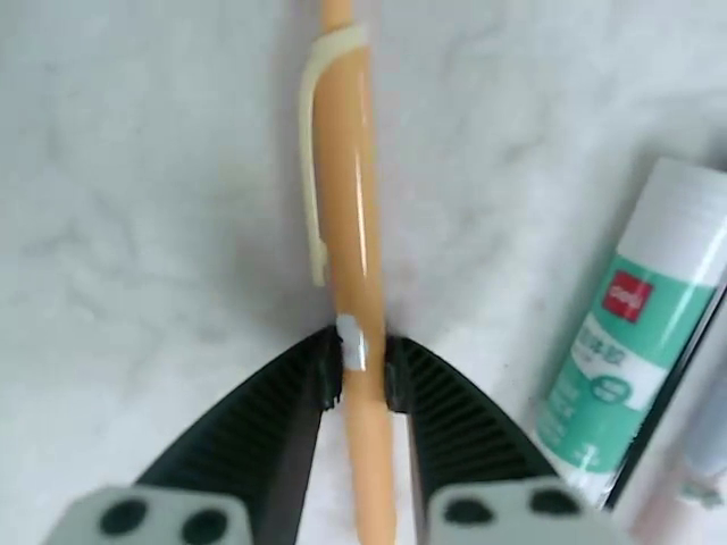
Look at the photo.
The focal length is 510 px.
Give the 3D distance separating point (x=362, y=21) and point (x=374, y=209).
3.4 cm
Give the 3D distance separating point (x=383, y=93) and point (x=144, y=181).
4.9 cm
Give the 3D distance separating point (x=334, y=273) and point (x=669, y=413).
9.0 cm
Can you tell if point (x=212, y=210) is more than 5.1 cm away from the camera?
Yes
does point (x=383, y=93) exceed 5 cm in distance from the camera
Yes
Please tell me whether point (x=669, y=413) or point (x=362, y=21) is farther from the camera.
Point (x=669, y=413)
